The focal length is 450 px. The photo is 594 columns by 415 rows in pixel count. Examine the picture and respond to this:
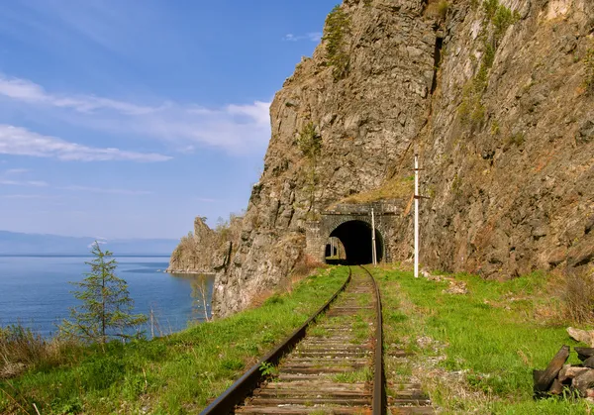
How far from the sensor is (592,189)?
13.6 metres

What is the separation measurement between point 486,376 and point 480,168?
17931 mm

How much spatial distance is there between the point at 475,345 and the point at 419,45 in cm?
5366

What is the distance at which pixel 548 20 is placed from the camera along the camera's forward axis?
21.1m

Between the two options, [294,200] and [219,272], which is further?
[219,272]

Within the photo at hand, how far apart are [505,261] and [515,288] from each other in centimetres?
272

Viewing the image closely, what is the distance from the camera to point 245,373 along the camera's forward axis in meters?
6.47

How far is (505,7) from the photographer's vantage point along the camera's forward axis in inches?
1155

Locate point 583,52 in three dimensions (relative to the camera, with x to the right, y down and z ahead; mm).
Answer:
(10971, -5912, 17375)

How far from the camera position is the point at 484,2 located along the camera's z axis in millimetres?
34188

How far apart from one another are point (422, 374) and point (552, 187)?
37.8 feet

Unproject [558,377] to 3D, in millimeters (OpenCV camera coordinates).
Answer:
(3186, 2072, 5523)

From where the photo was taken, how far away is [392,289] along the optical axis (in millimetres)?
19547

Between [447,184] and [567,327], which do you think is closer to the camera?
[567,327]

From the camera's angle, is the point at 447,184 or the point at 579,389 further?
the point at 447,184

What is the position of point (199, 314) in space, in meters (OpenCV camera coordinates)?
(-14.10, 15.46, 65.62)

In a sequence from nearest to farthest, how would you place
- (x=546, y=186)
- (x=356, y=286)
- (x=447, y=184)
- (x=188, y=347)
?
(x=188, y=347) < (x=546, y=186) < (x=356, y=286) < (x=447, y=184)

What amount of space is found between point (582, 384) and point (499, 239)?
45.2ft

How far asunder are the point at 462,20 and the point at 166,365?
50405mm

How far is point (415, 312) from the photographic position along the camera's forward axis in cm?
1309

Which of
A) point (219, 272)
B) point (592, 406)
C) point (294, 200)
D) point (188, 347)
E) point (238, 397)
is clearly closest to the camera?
point (592, 406)

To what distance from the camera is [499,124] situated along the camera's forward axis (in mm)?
21875

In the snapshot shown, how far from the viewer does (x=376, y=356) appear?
24.2ft
